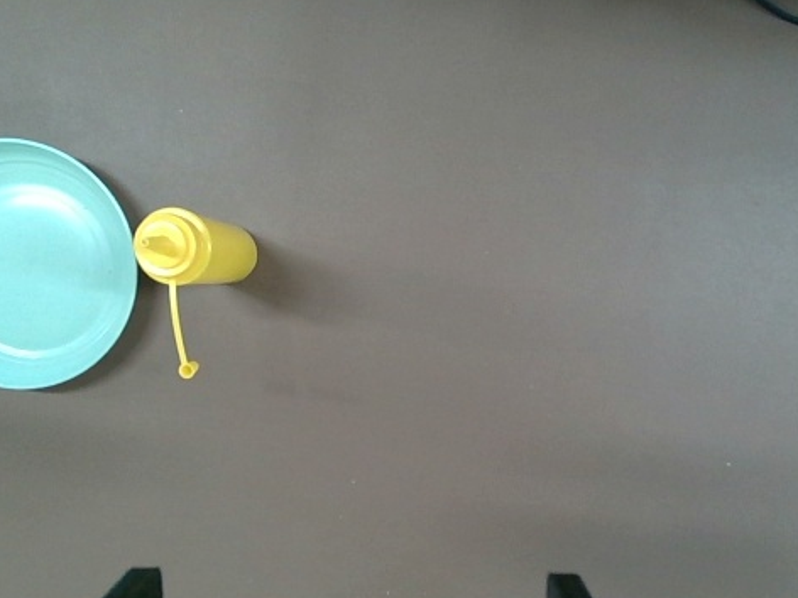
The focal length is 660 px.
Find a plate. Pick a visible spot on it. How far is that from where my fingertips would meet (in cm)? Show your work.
Where the fingertips would meet: at (360, 587), depth ≈ 16.4 cm
Plate: at (10, 244), depth ≈ 53.4 cm
Ahead = object depth - fingertip depth = 53.4 - 16.4 = 37.0 cm
Right of the fingertips ≈ -31.2 cm
Down from the fingertips ≈ -14.7 cm
Total distance = √(ahead² + right² + down²) = √(37.0² + (-31.2)² + (-14.7)²) = 50.6 cm
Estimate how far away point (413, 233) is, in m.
0.531
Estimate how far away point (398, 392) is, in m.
0.546
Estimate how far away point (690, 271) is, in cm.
53.1
